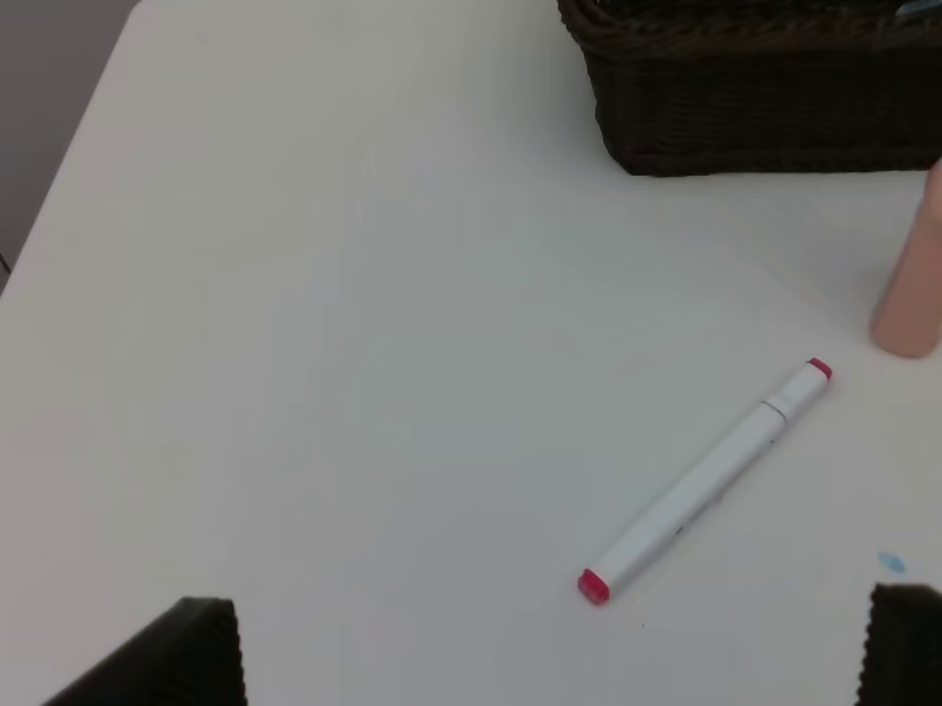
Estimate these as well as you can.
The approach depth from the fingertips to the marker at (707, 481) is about 23.6cm.
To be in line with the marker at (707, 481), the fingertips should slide 6.9cm to the right.
